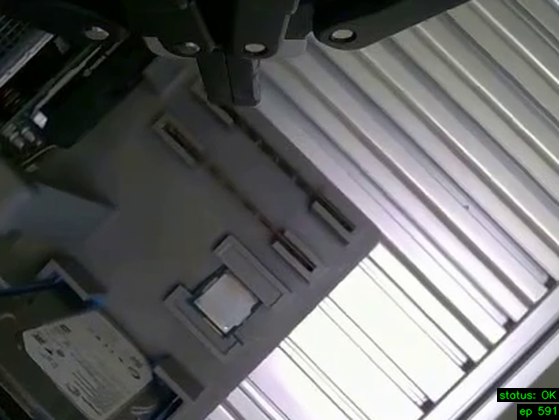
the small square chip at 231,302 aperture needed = 3.4 cm
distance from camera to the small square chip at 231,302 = 35.7 cm
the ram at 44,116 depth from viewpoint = 29.9 cm
